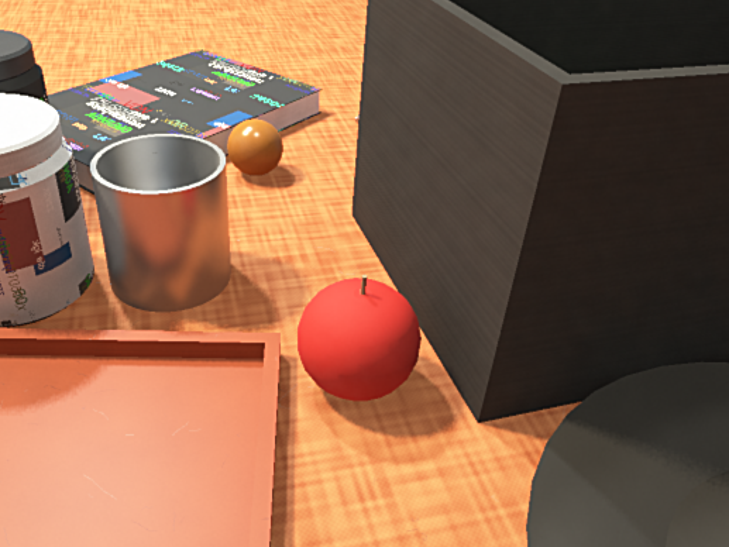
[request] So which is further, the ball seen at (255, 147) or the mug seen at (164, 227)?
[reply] The ball
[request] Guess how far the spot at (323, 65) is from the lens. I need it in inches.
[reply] About 29.0 inches
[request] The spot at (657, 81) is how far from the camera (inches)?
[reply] About 9.7 inches
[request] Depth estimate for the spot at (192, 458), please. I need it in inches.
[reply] About 11.7 inches
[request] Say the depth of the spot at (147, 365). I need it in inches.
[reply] About 13.4 inches
